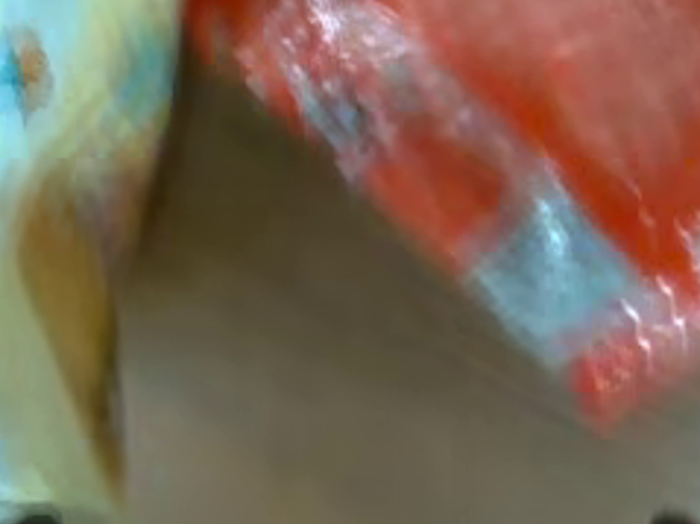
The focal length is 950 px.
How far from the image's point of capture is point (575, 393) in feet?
0.81

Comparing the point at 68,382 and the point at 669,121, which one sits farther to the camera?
the point at 68,382

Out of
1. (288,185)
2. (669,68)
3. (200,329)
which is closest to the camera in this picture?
(669,68)

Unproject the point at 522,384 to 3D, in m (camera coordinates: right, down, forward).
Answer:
(0.045, 0.032, 0.252)

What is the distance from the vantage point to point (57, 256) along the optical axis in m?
0.24

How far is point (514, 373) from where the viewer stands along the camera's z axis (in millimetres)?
251

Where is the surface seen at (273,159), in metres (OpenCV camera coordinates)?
(-0.020, -0.028, 0.254)

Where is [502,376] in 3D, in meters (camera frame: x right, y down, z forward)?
(0.040, 0.030, 0.253)

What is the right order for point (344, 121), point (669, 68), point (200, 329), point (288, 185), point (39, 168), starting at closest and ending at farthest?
point (669, 68), point (344, 121), point (39, 168), point (288, 185), point (200, 329)

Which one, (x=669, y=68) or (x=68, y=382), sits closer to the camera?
(x=669, y=68)

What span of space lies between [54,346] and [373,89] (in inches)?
4.07

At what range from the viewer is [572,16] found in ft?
0.59

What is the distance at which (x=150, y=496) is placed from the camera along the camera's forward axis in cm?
31.6

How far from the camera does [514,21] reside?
18.4 cm

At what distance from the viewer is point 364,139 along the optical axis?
0.21m

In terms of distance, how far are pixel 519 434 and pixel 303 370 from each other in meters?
0.06

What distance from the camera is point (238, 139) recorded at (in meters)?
0.26

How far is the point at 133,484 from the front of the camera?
0.32 metres

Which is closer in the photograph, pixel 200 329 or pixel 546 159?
pixel 546 159

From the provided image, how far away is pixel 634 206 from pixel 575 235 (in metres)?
0.01

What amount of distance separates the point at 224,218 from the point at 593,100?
117mm

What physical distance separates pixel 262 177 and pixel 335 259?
1.17 inches

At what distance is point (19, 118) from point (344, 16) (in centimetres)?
8.6
